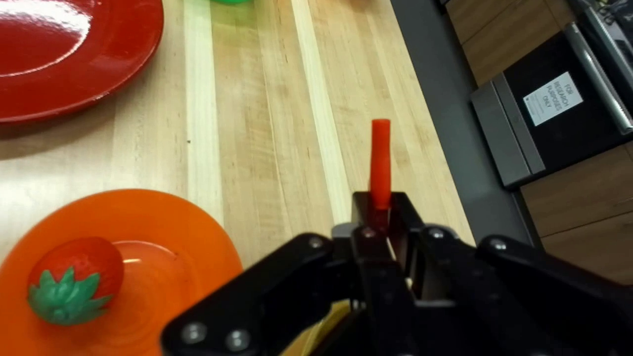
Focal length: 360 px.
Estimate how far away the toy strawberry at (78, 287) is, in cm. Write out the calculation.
Real span ≈ 4.1 cm
Endpoints: (62, 244), (90, 320)
Apparent span = √((90 − 62)² + (320 − 244)²) = 81 px
Distance from the camera = focal length × real span / apparent span = 360 × 4.1 / 81 = 18.2 cm
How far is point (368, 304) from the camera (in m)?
0.09
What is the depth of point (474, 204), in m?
1.87
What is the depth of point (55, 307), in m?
0.17
